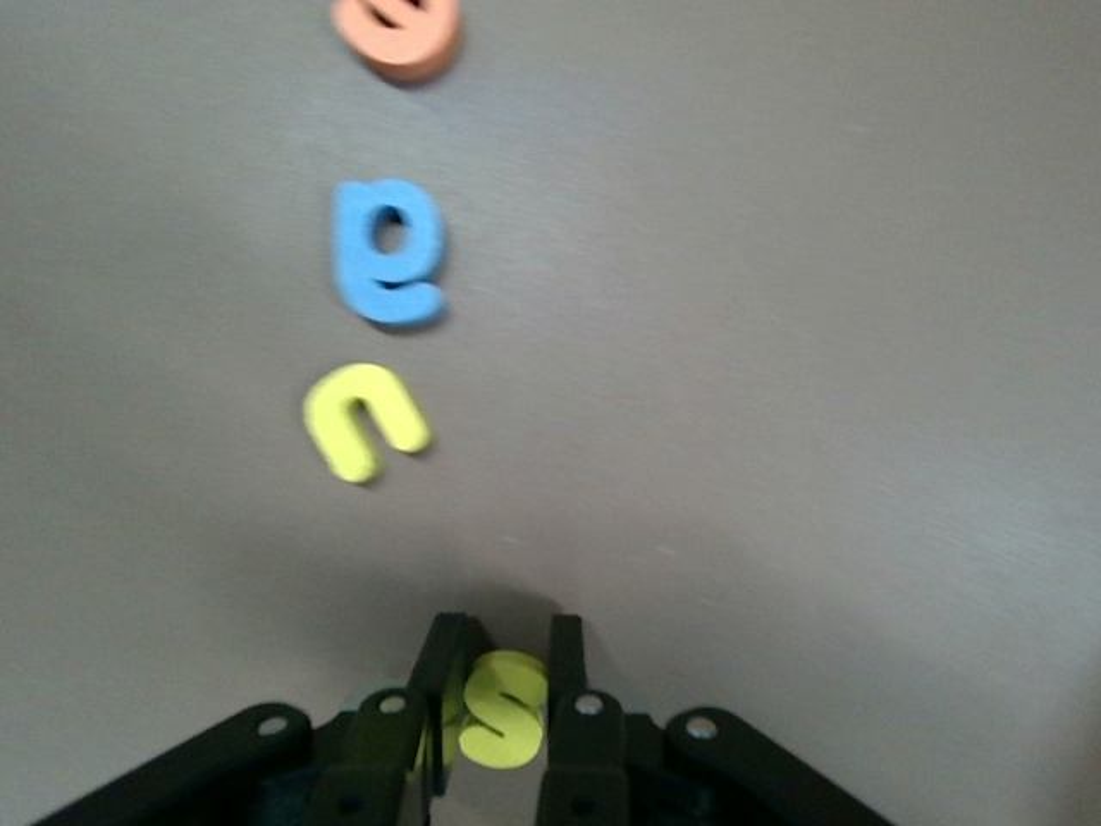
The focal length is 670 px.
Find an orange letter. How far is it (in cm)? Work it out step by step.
Pixel: (398, 33)
Edge pixels: (346, 41), (460, 41)
Size in the image = 460 - 346 = 114 px
Actual size: about 2.6 cm
Distance from the camera = focal length * actual size / size in the image = 670 * 2.6 / 114 = 15.3 cm
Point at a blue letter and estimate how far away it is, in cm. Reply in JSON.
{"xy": [387, 252], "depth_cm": 16.0}
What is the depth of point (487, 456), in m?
0.16
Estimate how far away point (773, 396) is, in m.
0.16
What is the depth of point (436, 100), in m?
0.16
